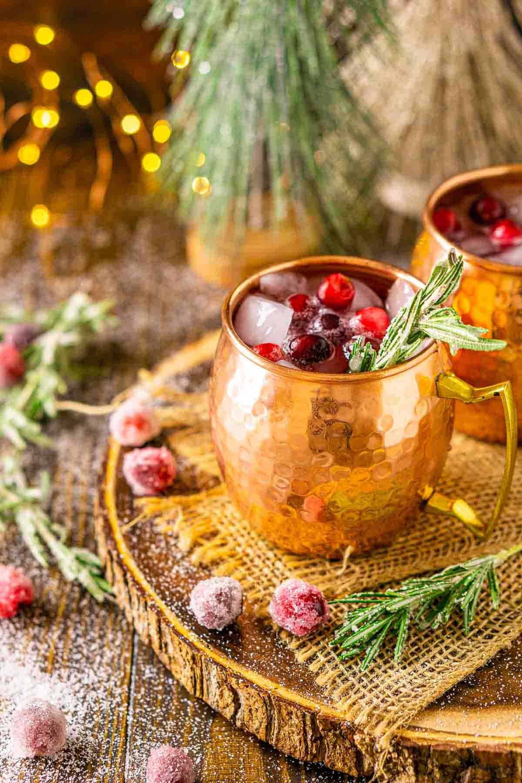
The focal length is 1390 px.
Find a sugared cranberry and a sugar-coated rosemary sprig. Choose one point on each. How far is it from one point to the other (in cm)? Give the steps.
Sugared cranberry: pixel (299, 607), depth: about 47.2 cm
Sugar-coated rosemary sprig: pixel (423, 324), depth: about 45.2 cm
Offset across the image: about 10.3 cm
Depth offset = 47.2 - 45.2 = 2.0 cm
Straight-line distance = sqrt(offset across the image^2 + depth offset^2) = sqrt(10.3^2 + 2.0^2) = 10.5 cm
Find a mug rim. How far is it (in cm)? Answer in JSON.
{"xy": [307, 374], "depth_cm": 45.4}
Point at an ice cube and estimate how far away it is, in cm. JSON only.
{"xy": [262, 320], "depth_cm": 48.9}
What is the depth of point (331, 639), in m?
0.48
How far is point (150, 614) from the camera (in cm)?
49.2
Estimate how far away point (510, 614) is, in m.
0.49
